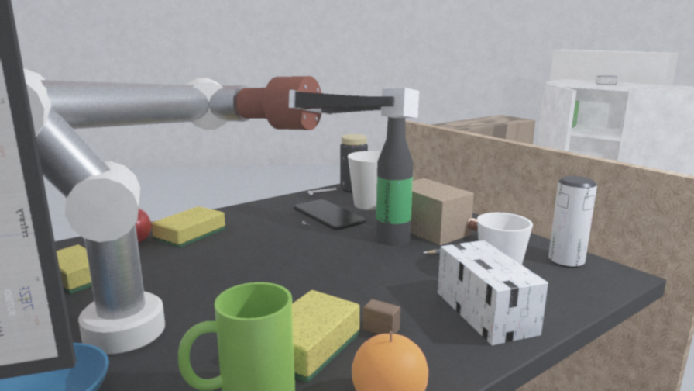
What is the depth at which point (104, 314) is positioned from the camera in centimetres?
57.8

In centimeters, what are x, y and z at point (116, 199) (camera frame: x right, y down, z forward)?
(-23.8, 0.4, 53.3)

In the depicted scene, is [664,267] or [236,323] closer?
[236,323]

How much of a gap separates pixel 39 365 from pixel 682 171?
2.25m

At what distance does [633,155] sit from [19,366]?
225.2cm

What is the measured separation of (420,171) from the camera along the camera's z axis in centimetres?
130.2

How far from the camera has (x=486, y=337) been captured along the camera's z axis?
1.982 ft

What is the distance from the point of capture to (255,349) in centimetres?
45.8

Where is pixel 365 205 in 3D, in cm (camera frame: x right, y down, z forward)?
(3.7, 2.1, 104.6)

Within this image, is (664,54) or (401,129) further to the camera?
(664,54)

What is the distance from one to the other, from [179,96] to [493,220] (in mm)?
484

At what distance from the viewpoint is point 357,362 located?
482 mm

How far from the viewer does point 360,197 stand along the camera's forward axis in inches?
41.04

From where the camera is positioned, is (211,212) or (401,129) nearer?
(401,129)

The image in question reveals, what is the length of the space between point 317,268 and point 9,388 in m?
0.41

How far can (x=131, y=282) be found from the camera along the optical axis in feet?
1.90

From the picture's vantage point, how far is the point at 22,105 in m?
0.31

